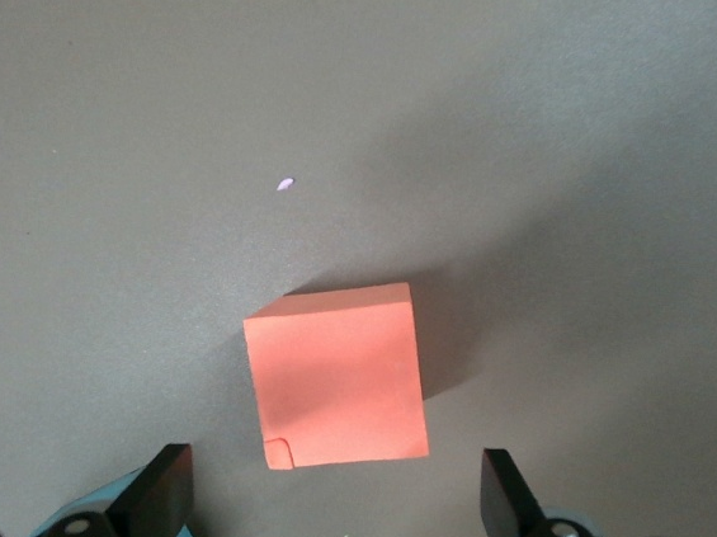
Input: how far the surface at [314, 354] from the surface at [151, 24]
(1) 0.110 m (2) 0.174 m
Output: 2
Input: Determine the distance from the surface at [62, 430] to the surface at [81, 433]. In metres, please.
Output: 0.010 m.
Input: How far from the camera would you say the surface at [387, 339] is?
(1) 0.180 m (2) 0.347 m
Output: 1
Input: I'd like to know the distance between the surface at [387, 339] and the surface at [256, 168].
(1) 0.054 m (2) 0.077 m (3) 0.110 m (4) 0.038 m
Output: 3
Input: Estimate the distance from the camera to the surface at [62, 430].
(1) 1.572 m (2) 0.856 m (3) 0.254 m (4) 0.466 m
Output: 3
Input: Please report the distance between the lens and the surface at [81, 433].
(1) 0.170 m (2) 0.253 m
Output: 2
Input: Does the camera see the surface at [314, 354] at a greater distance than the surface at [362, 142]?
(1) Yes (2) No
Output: 2
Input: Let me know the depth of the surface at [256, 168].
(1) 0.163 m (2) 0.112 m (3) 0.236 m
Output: 3
